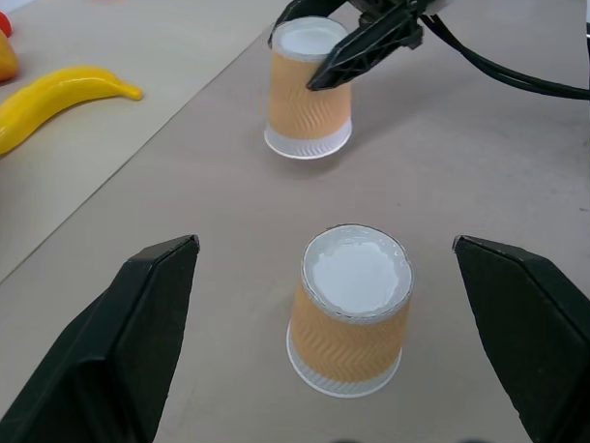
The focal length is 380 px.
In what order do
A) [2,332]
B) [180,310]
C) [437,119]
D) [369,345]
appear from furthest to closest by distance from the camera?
1. [437,119]
2. [2,332]
3. [369,345]
4. [180,310]

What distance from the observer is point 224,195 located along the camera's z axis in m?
0.32

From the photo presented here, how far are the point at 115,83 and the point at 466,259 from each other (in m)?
0.41

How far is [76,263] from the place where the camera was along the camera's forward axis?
28.0cm

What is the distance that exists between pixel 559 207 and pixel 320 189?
0.613ft

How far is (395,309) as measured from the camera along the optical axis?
6.34 inches

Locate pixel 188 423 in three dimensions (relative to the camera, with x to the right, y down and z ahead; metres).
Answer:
(-0.059, 0.112, 0.209)

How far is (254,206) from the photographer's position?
0.31 m

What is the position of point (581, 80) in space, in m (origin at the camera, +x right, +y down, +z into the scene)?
(0.303, -0.149, 0.402)

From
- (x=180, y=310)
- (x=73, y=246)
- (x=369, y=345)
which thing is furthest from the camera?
(x=73, y=246)

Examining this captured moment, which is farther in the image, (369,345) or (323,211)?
(323,211)

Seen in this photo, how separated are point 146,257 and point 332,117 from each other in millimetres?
241

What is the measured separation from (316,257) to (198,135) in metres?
0.24

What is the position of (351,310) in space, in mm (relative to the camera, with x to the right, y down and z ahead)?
(24, 38, 160)

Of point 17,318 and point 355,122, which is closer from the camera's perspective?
point 17,318

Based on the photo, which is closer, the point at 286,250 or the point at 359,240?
the point at 359,240

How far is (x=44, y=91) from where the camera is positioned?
378 millimetres

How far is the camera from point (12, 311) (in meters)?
0.26

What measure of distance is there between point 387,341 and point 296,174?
0.607 feet

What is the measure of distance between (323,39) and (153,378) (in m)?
0.25

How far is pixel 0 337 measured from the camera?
0.804ft

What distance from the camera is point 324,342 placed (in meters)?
0.18

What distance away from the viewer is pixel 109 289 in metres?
0.07
